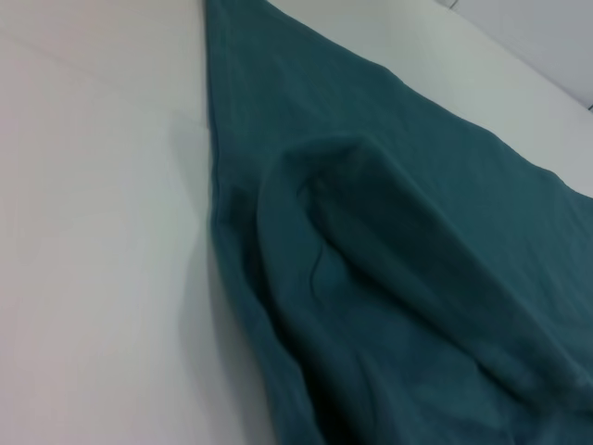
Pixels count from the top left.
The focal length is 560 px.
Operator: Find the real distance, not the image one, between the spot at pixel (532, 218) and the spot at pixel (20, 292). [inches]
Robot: 17.0 in.
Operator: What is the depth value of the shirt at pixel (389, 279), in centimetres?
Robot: 30.1 cm.
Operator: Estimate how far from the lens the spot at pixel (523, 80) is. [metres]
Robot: 0.836 m.
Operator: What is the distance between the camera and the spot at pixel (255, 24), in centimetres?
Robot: 41.5 cm.
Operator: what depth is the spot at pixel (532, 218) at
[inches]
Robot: 19.6 in.
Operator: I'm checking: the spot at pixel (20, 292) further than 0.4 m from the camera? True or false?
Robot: False.
